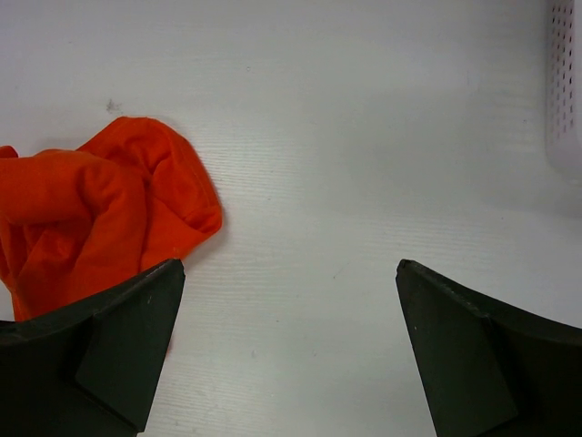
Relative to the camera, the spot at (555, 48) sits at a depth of 288 millimeters.
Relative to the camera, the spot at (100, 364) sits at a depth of 87 millimeters.
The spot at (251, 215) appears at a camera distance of 329 millimeters.
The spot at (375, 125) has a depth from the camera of 325 millimeters.
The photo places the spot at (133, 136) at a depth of 328 millimeters.
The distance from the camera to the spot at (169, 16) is 359 millimeters.
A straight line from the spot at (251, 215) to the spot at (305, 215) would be 49 millimeters long.
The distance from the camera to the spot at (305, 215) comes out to 324 millimeters.
